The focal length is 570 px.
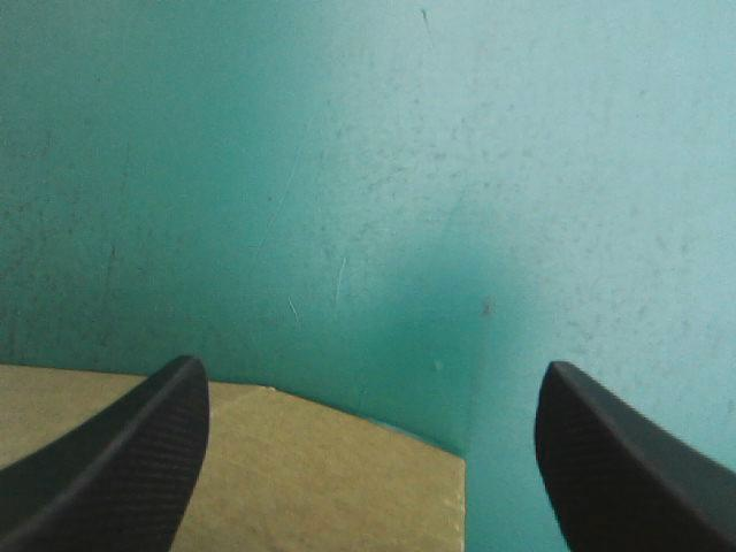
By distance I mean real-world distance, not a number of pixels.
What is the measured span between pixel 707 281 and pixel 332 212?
0.172 meters

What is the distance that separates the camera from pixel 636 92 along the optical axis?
0.842ft

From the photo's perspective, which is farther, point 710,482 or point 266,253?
point 266,253

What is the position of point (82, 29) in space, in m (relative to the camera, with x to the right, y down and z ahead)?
(-0.150, -0.116, 0.303)

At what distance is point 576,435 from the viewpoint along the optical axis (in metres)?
0.102

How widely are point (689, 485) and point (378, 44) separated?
242 mm

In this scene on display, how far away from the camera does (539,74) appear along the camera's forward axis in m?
0.264

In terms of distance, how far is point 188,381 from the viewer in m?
0.108

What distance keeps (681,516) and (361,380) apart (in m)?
0.214

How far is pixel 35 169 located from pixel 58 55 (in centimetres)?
6.2

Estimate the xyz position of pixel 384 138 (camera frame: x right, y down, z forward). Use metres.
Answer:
(0.009, -0.054, 0.276)

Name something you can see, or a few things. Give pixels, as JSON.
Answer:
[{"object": "box", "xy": [289, 496]}]

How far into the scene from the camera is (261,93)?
28.6 centimetres

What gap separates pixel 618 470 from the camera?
0.289ft

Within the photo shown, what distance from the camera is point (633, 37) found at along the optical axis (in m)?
0.257

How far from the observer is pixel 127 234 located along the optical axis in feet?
0.978
